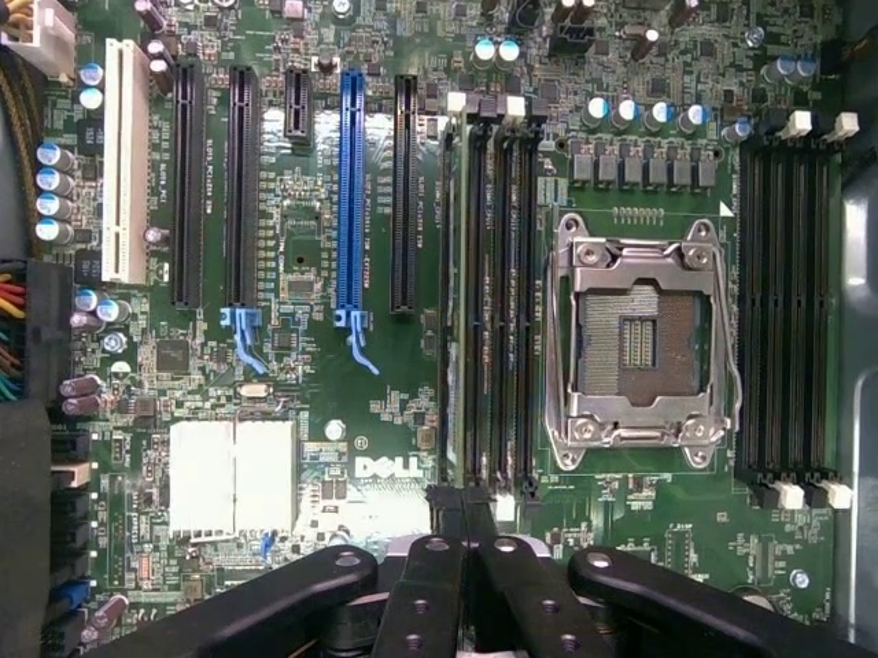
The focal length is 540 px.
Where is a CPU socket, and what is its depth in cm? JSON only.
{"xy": [641, 370], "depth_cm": 21.9}
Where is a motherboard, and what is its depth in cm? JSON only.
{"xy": [394, 247], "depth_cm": 21.0}
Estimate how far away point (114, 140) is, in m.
0.19
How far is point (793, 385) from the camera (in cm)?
22.3
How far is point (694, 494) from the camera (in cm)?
22.3
